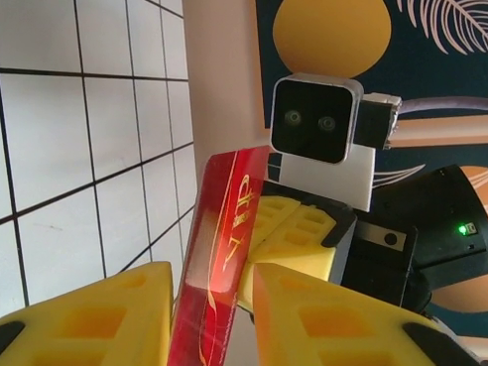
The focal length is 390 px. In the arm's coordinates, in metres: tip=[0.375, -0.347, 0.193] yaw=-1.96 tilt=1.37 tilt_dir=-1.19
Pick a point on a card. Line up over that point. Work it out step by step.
Card: at (224, 255)
Spot straight below the gripper: left of the image
Error right in the image ~ 0.015 m
Error up in the image ~ 0.005 m
Image right, in the arm's axes = (cos(yaw), sin(yaw)) = (cos(-1.96), sin(-1.96)) = (-0.379, -0.925)
Image up, in the arm's axes = (-sin(yaw), cos(yaw)) = (0.925, -0.379)
Move = error right * image right + error up * image up = 0.015 * (-0.379, -0.925) + 0.005 * (0.925, -0.379) = (-0.001, -0.016) m
New position = tip + move = (0.375, -0.347) + (-0.001, -0.016) = (0.374, -0.363) m
Distance to move = sqrt((-0.001)**2 + (-0.016)**2) = 0.016 m
Lined up to begin with (within 0.02 m)? 0.016 < 0.02, so yes
